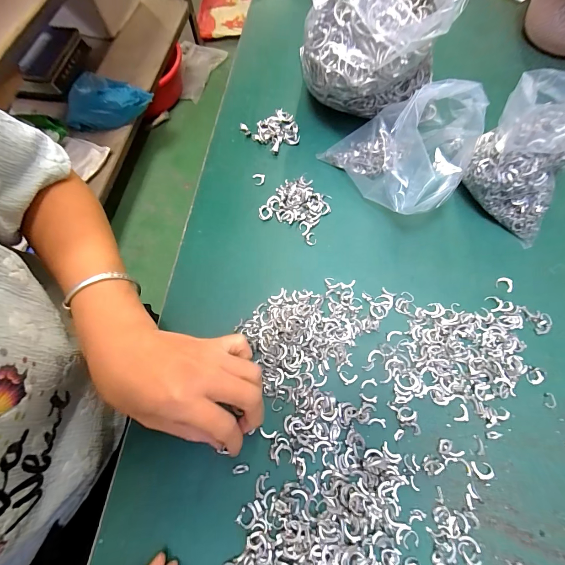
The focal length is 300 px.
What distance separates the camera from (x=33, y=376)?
190mm

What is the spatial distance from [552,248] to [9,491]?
0.490 metres

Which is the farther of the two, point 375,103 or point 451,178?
point 375,103

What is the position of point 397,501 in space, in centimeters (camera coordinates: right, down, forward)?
(8.5, 16.1, 22.0)

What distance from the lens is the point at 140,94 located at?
1.028 metres

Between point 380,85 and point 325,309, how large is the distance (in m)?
0.223

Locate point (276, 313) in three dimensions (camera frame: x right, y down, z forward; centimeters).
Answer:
(-0.6, 2.8, 27.2)

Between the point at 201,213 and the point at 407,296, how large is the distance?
8.78 inches

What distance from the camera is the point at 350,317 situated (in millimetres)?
271

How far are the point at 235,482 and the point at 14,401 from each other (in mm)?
154

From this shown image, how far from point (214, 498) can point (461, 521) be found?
18.0 cm

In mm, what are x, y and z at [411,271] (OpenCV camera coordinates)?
(126, -10, 291)

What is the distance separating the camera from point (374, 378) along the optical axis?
0.830 feet

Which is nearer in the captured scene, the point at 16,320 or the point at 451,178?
the point at 16,320

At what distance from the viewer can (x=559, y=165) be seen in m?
0.266

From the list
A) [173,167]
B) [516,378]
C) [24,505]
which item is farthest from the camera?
[173,167]

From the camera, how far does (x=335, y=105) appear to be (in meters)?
0.337

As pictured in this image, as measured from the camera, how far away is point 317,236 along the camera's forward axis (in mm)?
306

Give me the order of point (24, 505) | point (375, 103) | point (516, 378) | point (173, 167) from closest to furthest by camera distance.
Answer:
point (24, 505), point (516, 378), point (375, 103), point (173, 167)

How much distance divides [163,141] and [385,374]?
138.7 centimetres

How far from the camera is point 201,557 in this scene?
208mm

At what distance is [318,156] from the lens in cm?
34.2
